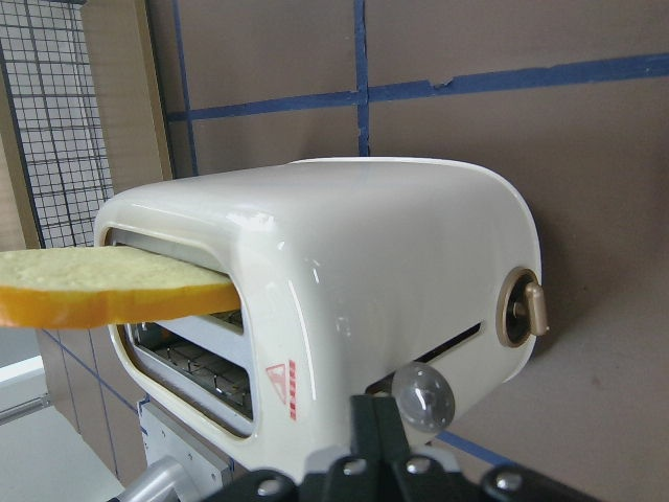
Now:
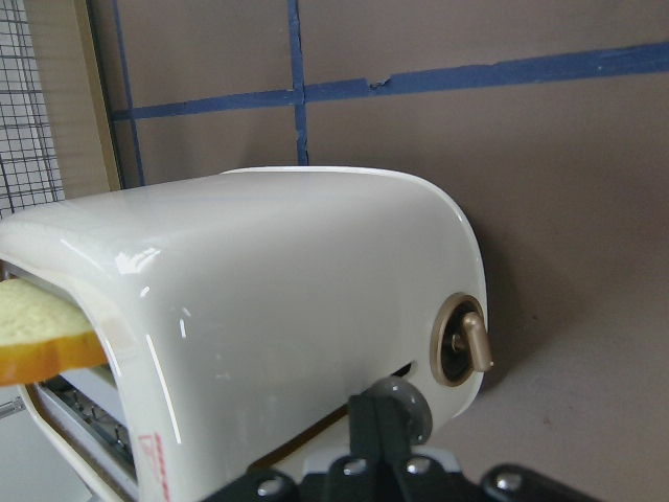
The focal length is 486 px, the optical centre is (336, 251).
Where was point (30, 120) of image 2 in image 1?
[84, 122]
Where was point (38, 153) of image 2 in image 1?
[90, 153]
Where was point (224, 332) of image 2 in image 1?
[351, 281]
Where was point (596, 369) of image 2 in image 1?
[641, 332]
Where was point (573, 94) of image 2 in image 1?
[623, 92]
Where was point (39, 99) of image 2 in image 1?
[92, 103]
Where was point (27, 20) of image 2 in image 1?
[83, 29]
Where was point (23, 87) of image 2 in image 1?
[78, 91]
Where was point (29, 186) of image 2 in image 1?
[82, 184]
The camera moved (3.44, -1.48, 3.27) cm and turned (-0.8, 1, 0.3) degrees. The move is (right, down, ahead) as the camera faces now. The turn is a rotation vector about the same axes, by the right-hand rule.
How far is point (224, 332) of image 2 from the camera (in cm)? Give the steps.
In image 1: (351, 281)
Lens distortion: small
Without the rotation = (351, 281) rotated by (0.8, -1, -0.3) degrees = (343, 274)
Parallax in x = 343 - 224 = 119 px
Pixels from centre = 343 - 336 = 7 px
Depth = (focal length * move right - pixels from centre * move ahead) / parallax = (486 * 3.44 - 7 * 3.27) / 119 = (1671.84 - 22.89) / 119 = 1648.95 / 119 = 13.9 cm
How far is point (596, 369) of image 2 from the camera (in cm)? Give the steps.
In image 1: (641, 332)
Lens distortion: small
Without the rotation = (641, 332) rotated by (0.8, -1, -0.3) degrees = (629, 323)
Parallax in y = 323 - 369 = -46 px
Pixels from centre = 323 - 251 = 72 px
Depth = (focal length * move down - pixels from centre * move ahead) / parallax = (486 * (-1.48) - 72 * 3.27) / (-46) = (-719.28 - 235.44) / (-46) = -954.72 / (-46) = 20.8 cm
